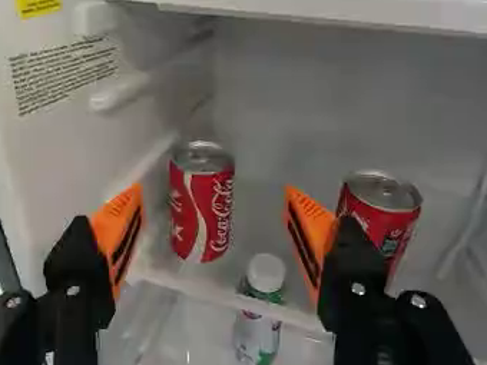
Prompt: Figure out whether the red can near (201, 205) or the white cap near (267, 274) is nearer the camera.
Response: I'd say the red can.

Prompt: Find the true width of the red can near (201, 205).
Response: About 5.6 centimeters, judging by the image.

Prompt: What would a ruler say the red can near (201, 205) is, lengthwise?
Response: Roughly 11.2 centimeters at its longest.

